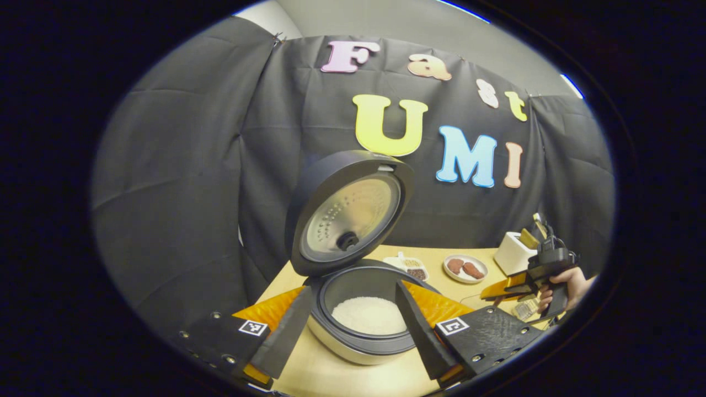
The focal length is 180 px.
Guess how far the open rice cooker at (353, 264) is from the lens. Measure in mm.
That's 397 mm.
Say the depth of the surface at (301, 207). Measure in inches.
It's roughly 8 in from the lens.
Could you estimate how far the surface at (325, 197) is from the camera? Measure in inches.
Roughly 8 in from the viewpoint.
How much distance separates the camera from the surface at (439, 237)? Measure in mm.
I'd say 867 mm.
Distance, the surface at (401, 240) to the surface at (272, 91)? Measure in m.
Roughly 1.10 m.
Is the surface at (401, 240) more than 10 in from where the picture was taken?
Yes
